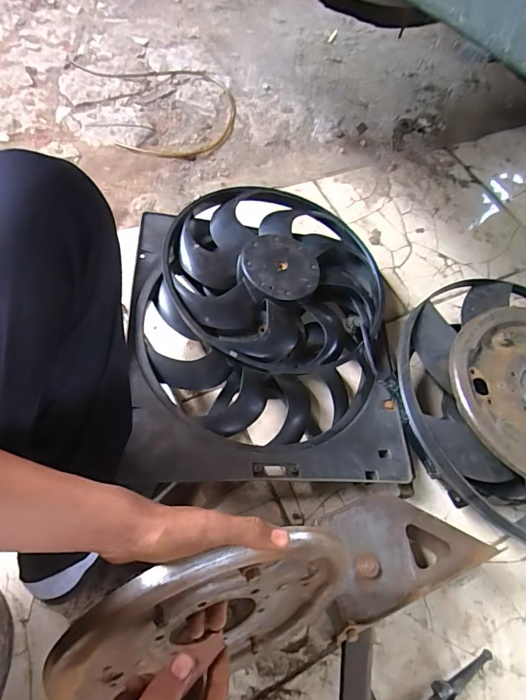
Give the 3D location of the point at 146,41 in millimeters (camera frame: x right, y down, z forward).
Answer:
(-311, -829, 1146)

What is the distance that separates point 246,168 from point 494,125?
2.118 ft

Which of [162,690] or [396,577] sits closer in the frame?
[162,690]

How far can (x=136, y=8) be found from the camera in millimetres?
1178

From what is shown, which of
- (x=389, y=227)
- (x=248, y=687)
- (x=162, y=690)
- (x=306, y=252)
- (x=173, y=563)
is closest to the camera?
(x=162, y=690)

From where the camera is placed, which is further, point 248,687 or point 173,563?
point 248,687

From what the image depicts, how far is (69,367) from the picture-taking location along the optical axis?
0.371 m

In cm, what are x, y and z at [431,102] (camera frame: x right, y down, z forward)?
(40.4, -59.6, 102.6)

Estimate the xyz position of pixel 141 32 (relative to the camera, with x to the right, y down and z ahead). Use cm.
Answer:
(-33.5, -87.4, 117.7)

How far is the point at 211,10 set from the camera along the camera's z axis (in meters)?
1.198

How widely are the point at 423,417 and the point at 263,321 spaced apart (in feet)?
0.932

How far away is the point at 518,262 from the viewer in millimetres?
874

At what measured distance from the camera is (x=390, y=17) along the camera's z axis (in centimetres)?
82.4

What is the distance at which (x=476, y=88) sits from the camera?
3.516 feet

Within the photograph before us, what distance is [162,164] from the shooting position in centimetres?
93.9

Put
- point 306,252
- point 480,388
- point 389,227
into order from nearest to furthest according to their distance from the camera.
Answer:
point 480,388, point 306,252, point 389,227

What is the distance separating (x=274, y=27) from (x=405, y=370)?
1076 millimetres

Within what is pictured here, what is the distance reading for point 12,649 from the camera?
527mm

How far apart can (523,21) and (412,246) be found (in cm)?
56.5

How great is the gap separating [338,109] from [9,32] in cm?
84.3

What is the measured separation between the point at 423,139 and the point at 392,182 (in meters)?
0.157

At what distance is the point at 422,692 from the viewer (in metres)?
0.537

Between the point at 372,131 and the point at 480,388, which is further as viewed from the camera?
the point at 372,131
